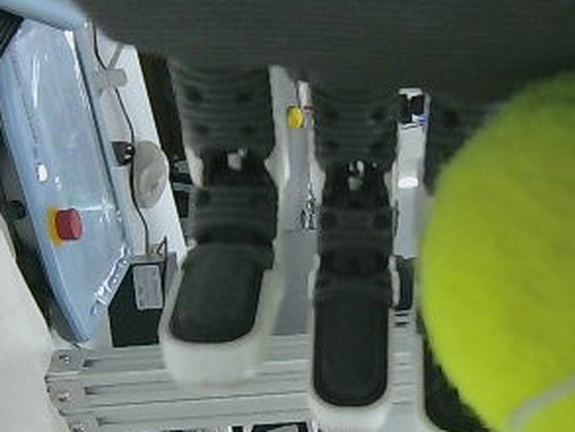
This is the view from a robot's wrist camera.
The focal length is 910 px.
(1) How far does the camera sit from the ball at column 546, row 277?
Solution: 4.2 inches.
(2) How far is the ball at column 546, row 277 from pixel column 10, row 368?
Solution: 21.2 inches.
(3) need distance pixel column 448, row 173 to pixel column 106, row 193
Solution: 35.1 inches.
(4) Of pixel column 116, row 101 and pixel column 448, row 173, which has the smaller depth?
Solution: Pixel column 448, row 173.
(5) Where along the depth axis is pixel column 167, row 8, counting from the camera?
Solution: 3.8 inches.
